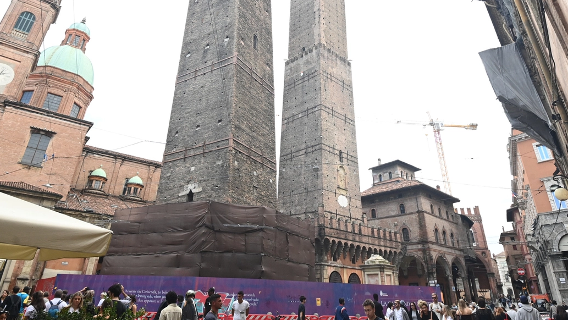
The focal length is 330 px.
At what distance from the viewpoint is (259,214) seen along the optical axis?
46.1 feet

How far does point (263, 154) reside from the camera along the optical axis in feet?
58.5

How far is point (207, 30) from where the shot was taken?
19307 millimetres

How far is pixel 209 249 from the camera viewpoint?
1272 cm

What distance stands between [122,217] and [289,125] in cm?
1708

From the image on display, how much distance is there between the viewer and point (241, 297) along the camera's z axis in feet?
22.6

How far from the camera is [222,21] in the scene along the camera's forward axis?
18.7 meters

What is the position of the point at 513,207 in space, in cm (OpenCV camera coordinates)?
(2921, 605, 4245)

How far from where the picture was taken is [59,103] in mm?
26870

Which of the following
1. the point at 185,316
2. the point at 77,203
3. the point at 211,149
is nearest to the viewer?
the point at 185,316

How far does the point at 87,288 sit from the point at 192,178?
8.99 metres

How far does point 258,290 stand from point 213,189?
216 inches

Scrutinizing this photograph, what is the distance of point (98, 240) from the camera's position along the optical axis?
411 centimetres

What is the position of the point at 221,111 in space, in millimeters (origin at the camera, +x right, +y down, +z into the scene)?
(-3053, -2396, 16373)

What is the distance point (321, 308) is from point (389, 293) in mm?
3476

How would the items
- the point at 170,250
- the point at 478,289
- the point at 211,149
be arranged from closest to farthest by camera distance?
the point at 170,250 < the point at 211,149 < the point at 478,289

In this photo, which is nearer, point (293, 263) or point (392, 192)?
point (293, 263)

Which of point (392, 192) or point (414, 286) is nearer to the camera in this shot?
point (414, 286)

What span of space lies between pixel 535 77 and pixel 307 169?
1735 cm

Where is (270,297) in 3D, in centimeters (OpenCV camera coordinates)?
(-43, 451, 1101)

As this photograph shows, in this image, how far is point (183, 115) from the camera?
705 inches

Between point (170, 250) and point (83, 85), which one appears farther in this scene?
point (83, 85)

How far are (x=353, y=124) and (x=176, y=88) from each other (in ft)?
53.0
